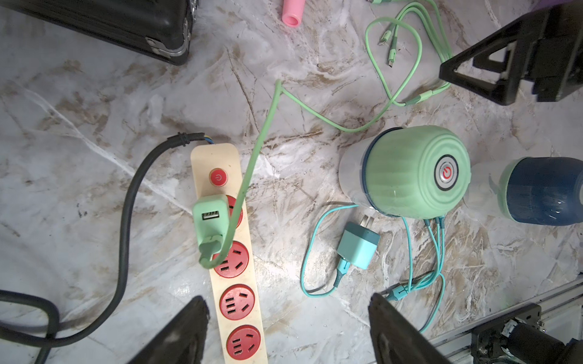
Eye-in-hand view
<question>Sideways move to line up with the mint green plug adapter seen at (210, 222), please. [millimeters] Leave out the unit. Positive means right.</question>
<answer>-61</answer>
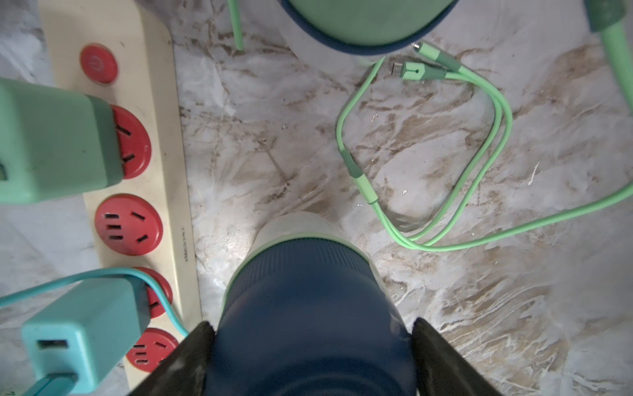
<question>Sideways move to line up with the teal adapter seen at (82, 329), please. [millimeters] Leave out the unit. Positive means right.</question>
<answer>-102</answer>
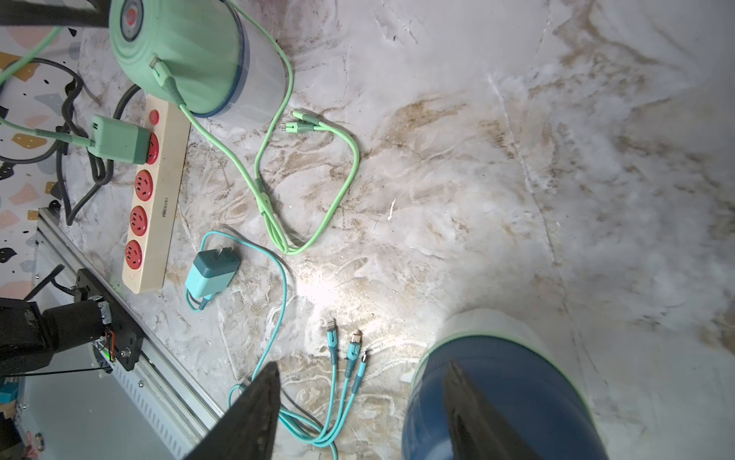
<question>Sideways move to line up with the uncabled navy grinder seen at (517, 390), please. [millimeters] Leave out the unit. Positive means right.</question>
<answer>62</answer>
